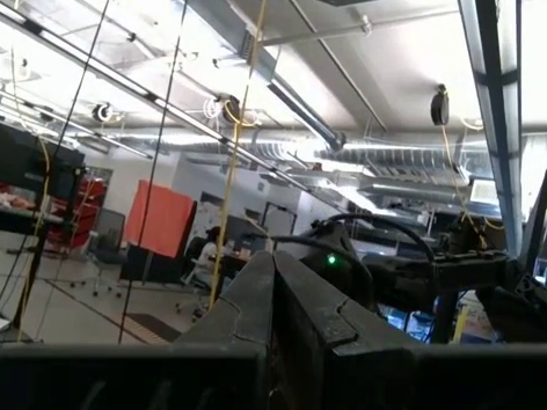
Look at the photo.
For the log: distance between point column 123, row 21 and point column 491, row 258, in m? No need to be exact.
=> 3.7
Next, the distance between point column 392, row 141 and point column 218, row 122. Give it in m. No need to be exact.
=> 2.1
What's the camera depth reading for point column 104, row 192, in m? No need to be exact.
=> 4.7
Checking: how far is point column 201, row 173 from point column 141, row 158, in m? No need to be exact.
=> 0.8
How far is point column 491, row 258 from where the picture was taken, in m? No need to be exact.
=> 0.5
